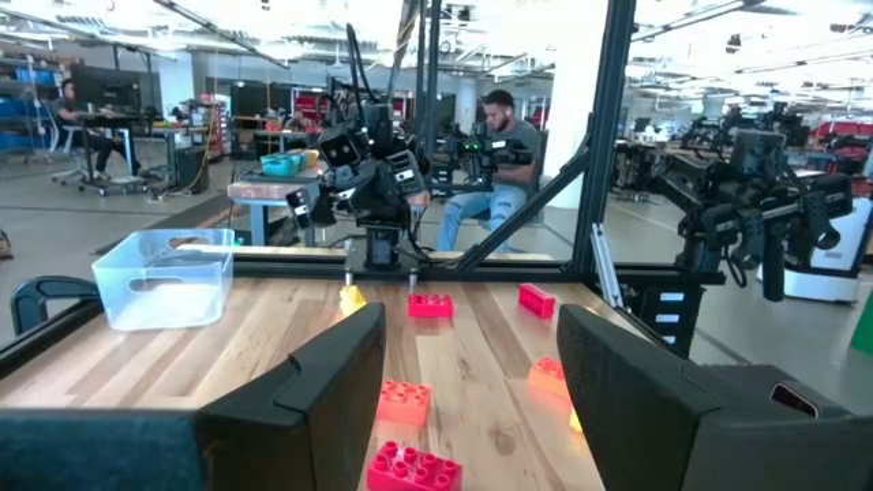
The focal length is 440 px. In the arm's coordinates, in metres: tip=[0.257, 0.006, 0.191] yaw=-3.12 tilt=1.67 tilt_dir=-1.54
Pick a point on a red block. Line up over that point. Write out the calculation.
Red block: at (404, 397)
Where the gripper would land: below the image
Error right in the image ≈ -0.034 m
Error up in the image ≈ 0.256 m
Image right, in the arm's axes = (cos(yaw), sin(yaw)) = (cos(-3.12), sin(-3.12)) = (-1.000, -0.022)
Image up, in the arm's axes = (-sin(yaw), cos(yaw)) = (0.022, -1.000)
Move = error right × image right + error up × image up = -0.034 × (-1.000, -0.022) + 0.256 × (0.022, -1.000) = (0.040, -0.255) m
New position = tip + move = (0.257, 0.006) + (0.040, -0.255) = (0.297, -0.249) m
Length of the move = √(0.040² + (-0.255)²) = 0.258 m
Lined up to begin with (within 0.02 m)? 0.258 ≥ 0.02, so no
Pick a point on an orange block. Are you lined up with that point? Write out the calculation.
Orange block: at (547, 379)
Where the gripper would land: below the image
Error right in the image ≈ 0.112 m
Error up in the image ≈ 0.315 m
Image right, in the arm's axes = (cos(yaw), sin(yaw)) = (cos(-3.12), sin(-3.12)) = (-1.000, -0.022)
Image up, in the arm's axes = (-sin(yaw), cos(yaw)) = (0.022, -1.000)
Move = error right × image right + error up × image up = 0.112 × (-1.000, -0.022) + 0.315 × (0.022, -1.000) = (-0.105, -0.317) m
New position = tip + move = (0.257, 0.006) + (-0.105, -0.317) = (0.152, -0.311) m
Length of the move = √((-0.105)² + (-0.317)²) = 0.334 m
Lined up (within 0.02 m)? 0.334 ≥ 0.02, so no
